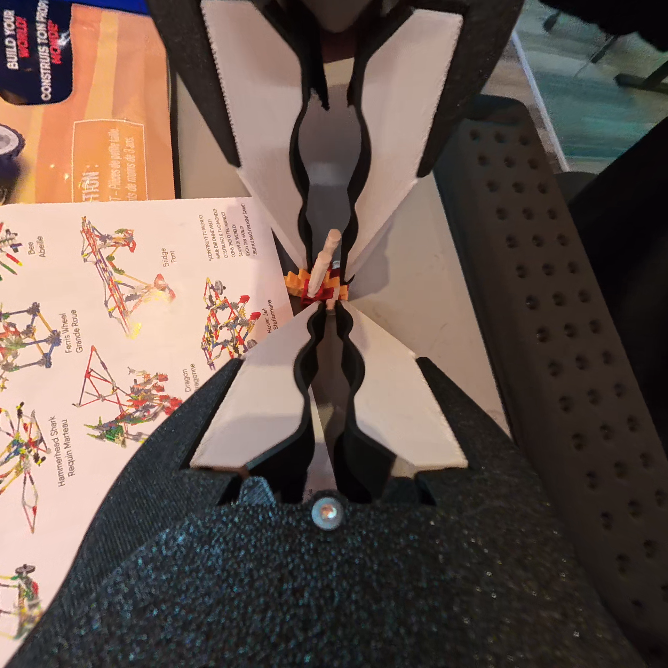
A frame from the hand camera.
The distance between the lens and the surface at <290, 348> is 99 millimeters.
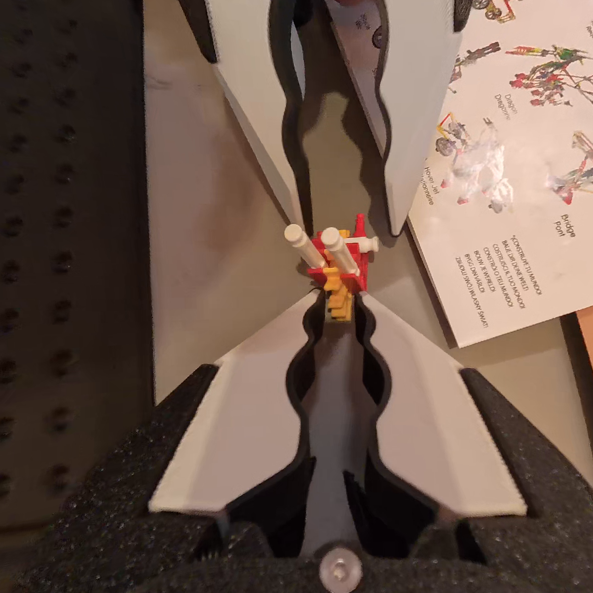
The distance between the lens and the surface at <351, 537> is 129 millimeters.
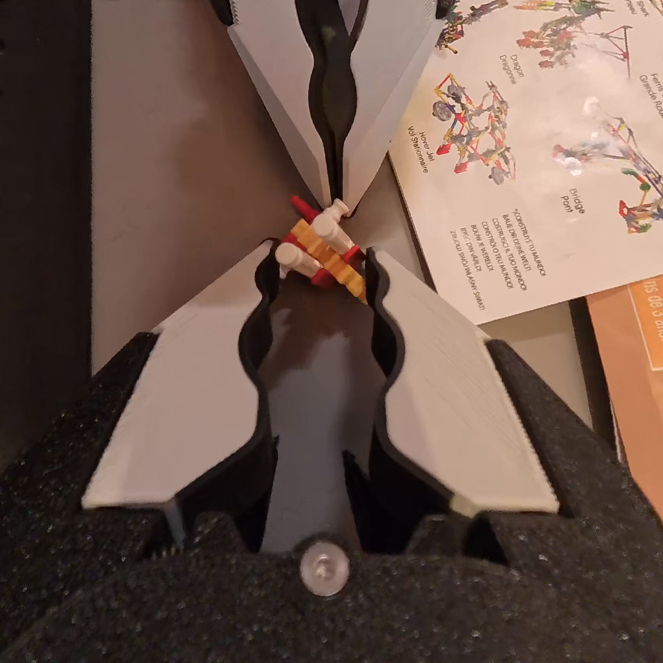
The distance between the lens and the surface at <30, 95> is 154 millimeters.
